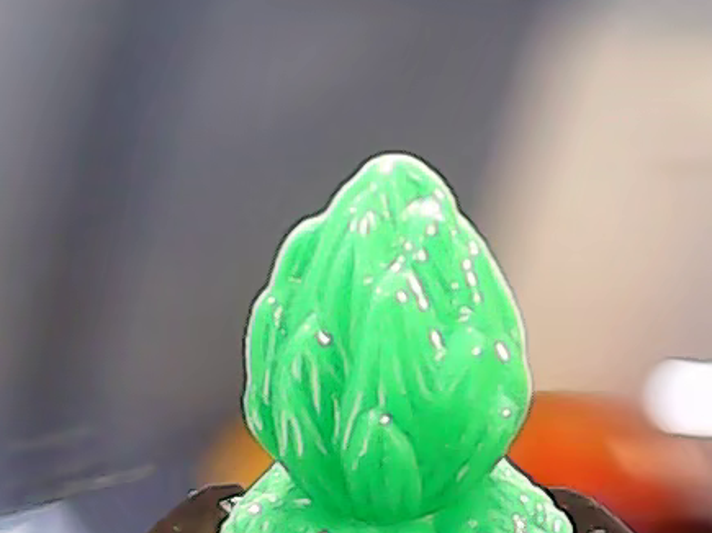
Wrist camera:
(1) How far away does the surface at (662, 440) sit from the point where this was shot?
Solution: 46.0 centimeters
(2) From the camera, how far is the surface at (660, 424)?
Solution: 46.7 centimeters
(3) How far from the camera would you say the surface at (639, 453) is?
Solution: 44.8 centimeters
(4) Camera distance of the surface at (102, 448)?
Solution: 43.0 centimeters
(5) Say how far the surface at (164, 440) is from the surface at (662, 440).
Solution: 21.4 centimeters
